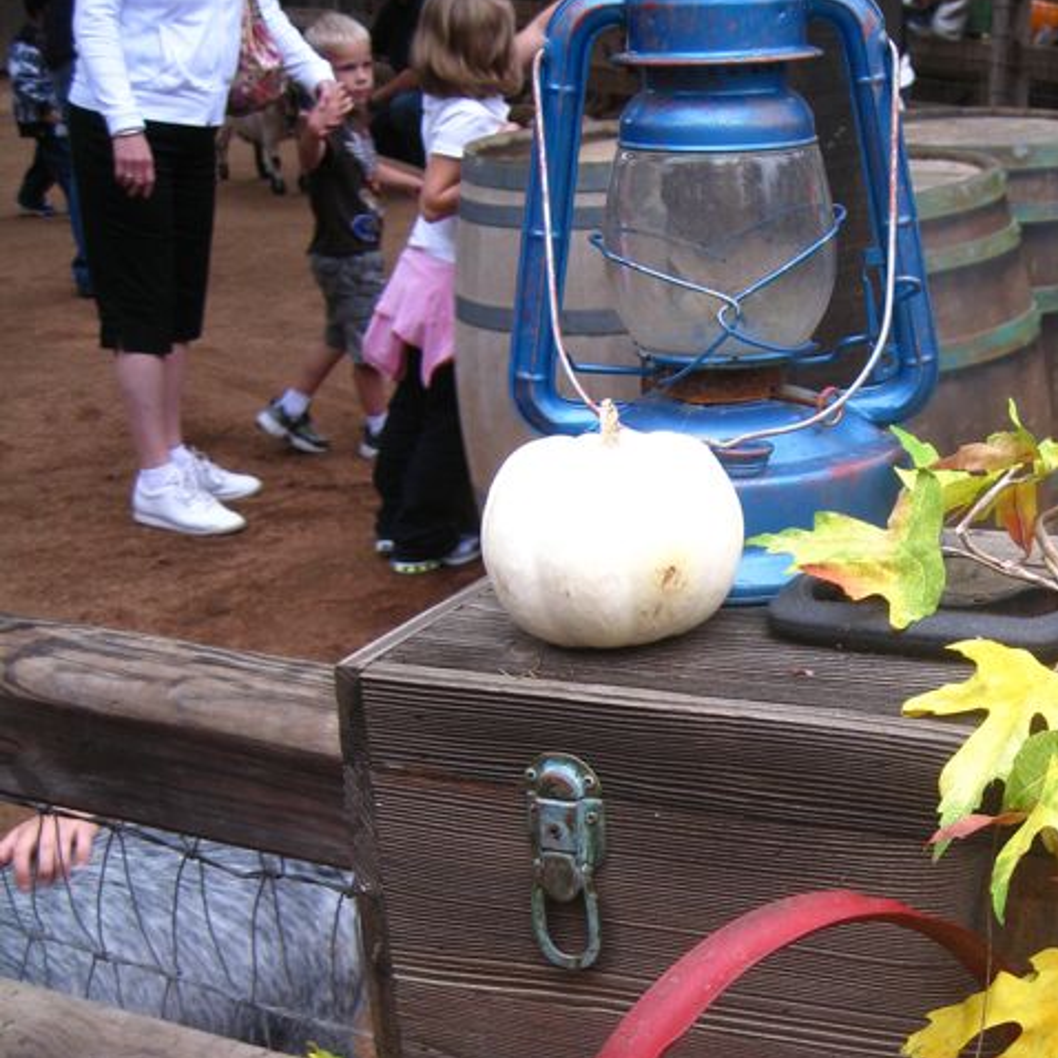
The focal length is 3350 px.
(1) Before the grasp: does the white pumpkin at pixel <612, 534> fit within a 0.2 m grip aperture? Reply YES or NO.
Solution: YES.
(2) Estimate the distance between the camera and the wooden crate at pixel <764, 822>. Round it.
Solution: 1.5 m.
